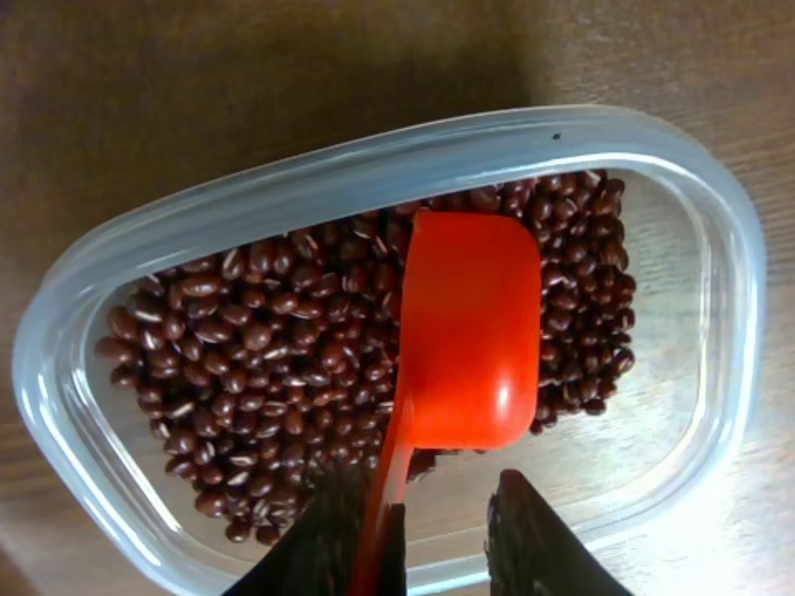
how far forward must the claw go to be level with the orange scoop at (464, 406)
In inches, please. 0.8
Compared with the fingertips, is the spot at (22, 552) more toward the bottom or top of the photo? Bottom.
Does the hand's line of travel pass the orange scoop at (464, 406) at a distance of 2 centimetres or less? Yes.
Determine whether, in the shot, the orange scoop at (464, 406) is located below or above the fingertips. Above.
